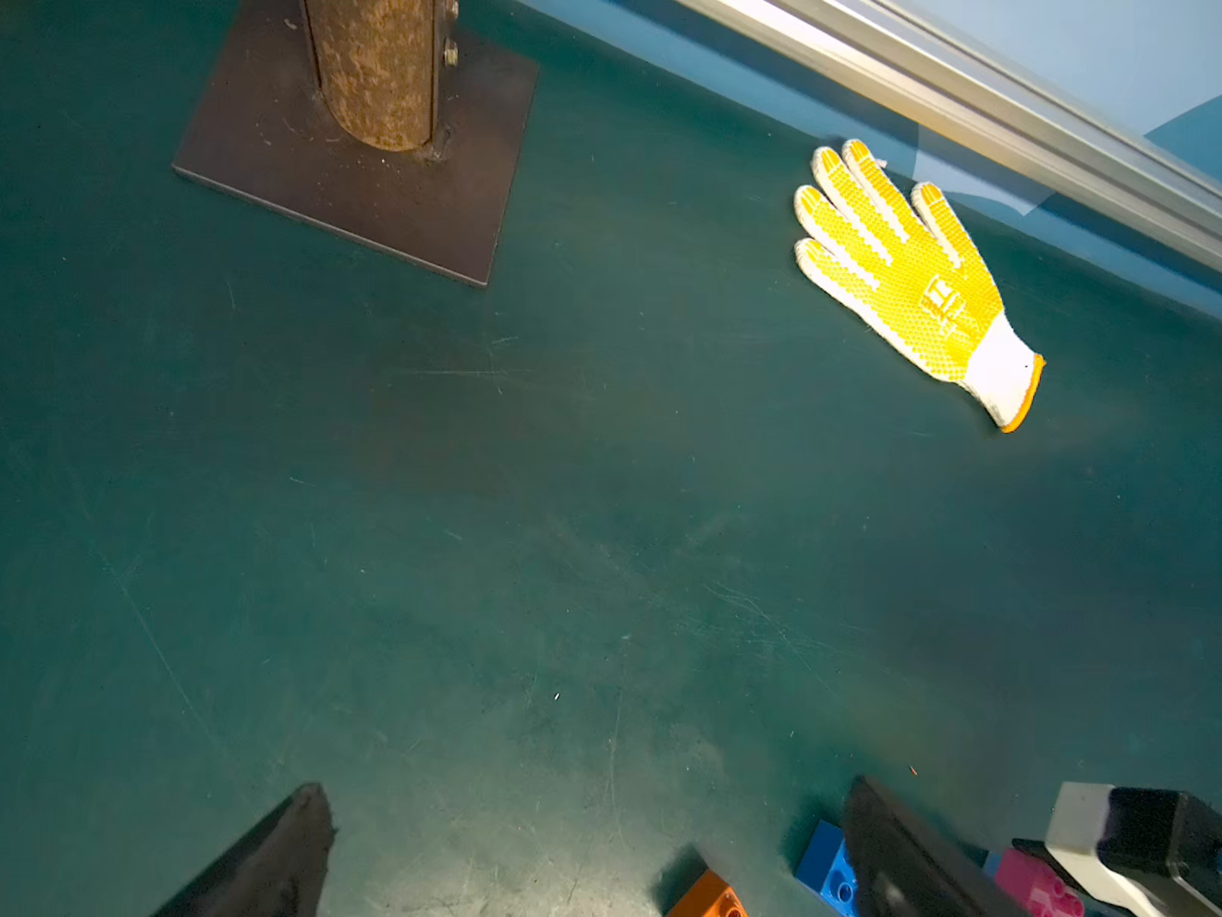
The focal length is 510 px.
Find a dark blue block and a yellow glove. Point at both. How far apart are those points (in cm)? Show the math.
Dark blue block: at (827, 873), depth ≈ 25.2 cm
Yellow glove: at (909, 275), depth ≈ 36.1 cm
Difference in the image plane ≈ 33.4 cm
Depth difference = 36.1 - 25.2 = 10.9 cm
Distance = √(difference in the image plane² + depth difference²) = √(33.4² + 10.9²) = 35.1 cm
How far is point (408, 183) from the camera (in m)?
0.270
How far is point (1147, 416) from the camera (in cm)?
43.6
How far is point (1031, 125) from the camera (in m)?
0.324
